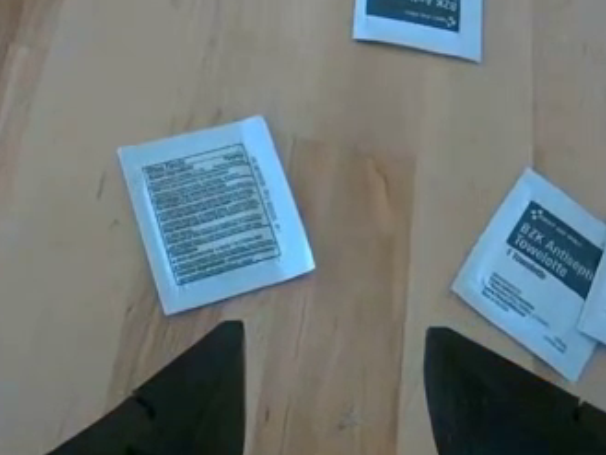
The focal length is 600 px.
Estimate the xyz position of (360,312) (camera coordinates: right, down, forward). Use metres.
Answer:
(0.018, 0.027, 0.189)

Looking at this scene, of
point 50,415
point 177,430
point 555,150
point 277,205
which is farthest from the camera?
point 555,150

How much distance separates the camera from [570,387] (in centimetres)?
19.2

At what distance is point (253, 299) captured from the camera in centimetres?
18.5

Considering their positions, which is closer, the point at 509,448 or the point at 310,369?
the point at 509,448

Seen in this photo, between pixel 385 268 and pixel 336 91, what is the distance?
0.217 ft

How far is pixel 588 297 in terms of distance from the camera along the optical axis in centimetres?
20.2

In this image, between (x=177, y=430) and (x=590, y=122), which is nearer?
(x=177, y=430)

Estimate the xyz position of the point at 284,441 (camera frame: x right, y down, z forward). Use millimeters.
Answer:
(-6, 63, 173)

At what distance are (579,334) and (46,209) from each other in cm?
17.6

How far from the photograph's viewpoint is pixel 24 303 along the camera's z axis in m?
0.174

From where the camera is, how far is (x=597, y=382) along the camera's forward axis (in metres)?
0.194

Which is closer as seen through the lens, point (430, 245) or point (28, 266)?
point (28, 266)

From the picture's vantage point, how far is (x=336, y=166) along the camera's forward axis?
20.4 centimetres

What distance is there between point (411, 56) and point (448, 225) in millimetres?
66

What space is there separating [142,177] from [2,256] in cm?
4.8

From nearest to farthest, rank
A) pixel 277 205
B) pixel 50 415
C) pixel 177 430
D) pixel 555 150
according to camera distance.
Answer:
pixel 177 430, pixel 50 415, pixel 277 205, pixel 555 150

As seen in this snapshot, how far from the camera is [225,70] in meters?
0.209

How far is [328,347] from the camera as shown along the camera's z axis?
0.184 metres

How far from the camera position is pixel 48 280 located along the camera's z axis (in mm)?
177

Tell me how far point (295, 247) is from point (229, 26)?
0.086 meters

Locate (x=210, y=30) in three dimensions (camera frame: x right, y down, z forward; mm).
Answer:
(-33, -70, 214)
